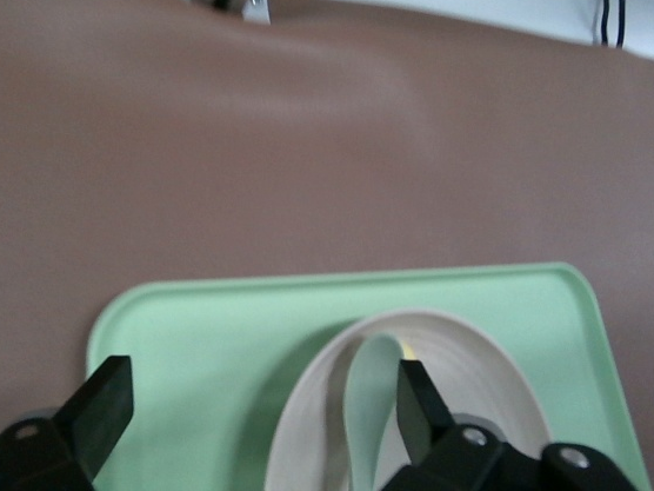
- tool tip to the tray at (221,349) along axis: 3 in
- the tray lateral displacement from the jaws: Left: 1 in
